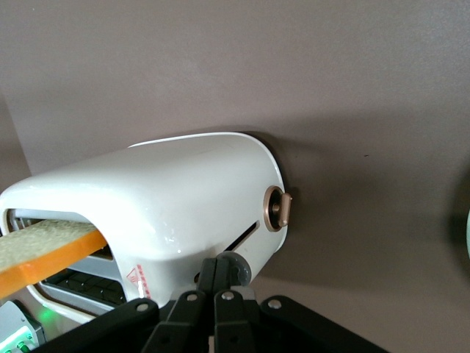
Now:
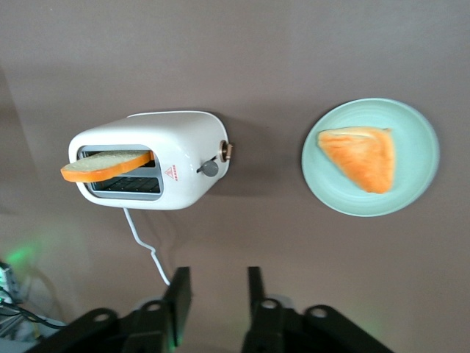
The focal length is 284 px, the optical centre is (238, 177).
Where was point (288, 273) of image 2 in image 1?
out of view
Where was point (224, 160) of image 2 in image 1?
[275, 228]
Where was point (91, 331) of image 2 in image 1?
on the gripper
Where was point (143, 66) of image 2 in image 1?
[142, 67]
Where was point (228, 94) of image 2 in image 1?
[280, 94]
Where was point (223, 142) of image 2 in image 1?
[272, 190]
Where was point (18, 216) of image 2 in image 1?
hidden
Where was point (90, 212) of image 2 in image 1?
hidden
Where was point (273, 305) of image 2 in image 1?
on the gripper
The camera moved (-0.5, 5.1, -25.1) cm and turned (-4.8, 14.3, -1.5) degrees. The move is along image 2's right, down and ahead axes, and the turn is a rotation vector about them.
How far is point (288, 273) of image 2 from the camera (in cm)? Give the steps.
In image 1: out of view, so can't triangulate
Depth by eye ≈ 59.5 cm
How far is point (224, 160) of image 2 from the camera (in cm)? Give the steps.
In image 1: (275, 228)
Lens distortion: small
With the camera's turn undone = (275, 228) rotated by (4.8, -14.3, 1.5) degrees = (203, 204)
Parallax in y = 204 - 160 = 44 px
Pixels from centre = 204 - 177 = 27 px
Depth = (focal length × move down - pixels from centre × move ahead) / parallax = (284 × 5.1 - 27 × (-25.1)) / 44 = (1448.4 - (-677.7)) / 44 = 2126.1 / 44 = 48.3 cm
